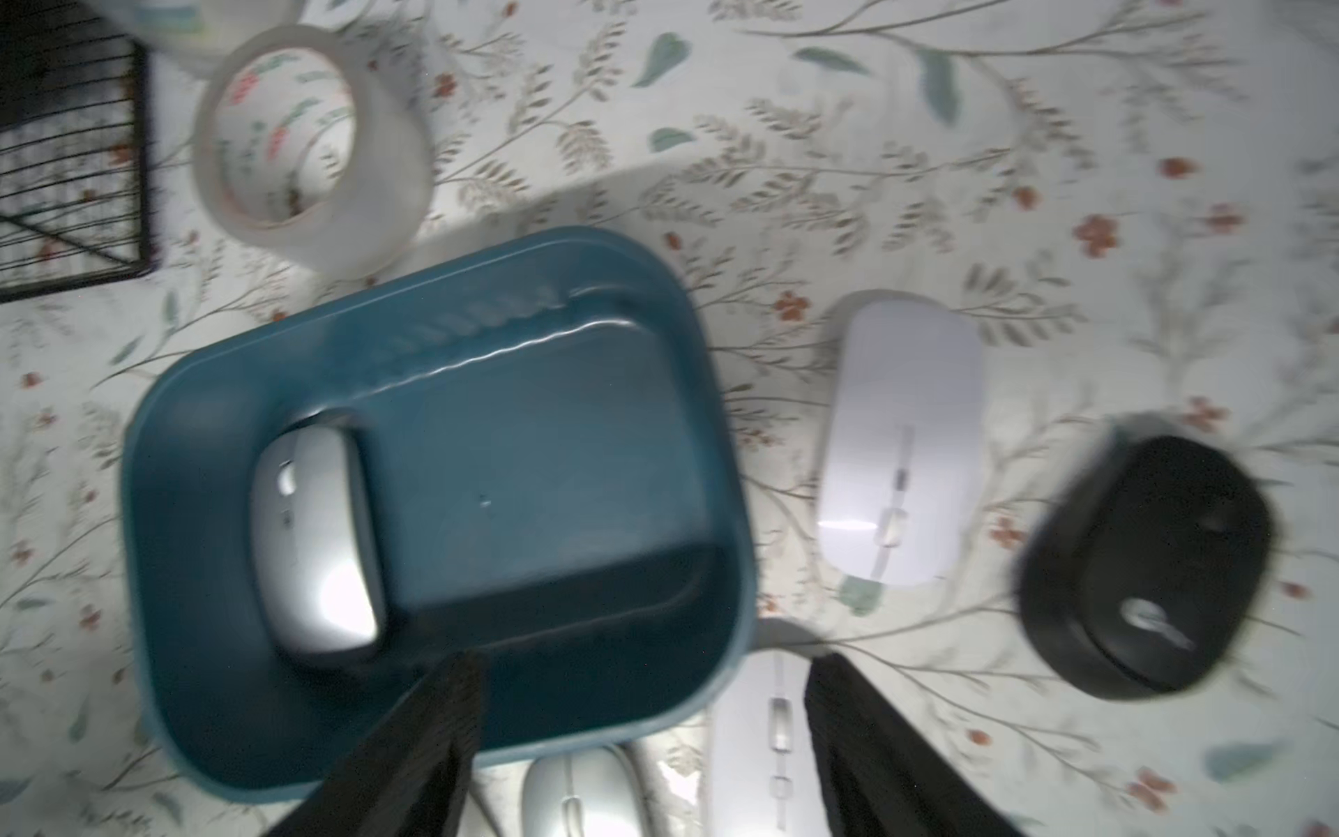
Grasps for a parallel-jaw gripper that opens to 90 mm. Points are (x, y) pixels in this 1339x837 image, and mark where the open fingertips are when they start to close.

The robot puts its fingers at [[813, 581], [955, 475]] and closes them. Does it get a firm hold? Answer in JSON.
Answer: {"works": false, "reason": "finger_hits_object"}

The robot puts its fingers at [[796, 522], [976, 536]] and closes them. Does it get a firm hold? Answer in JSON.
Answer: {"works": true}

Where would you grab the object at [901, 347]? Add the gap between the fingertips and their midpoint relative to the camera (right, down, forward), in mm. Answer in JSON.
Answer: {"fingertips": [[797, 421], [994, 456]], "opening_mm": 81, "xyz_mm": [105, 11, 204]}

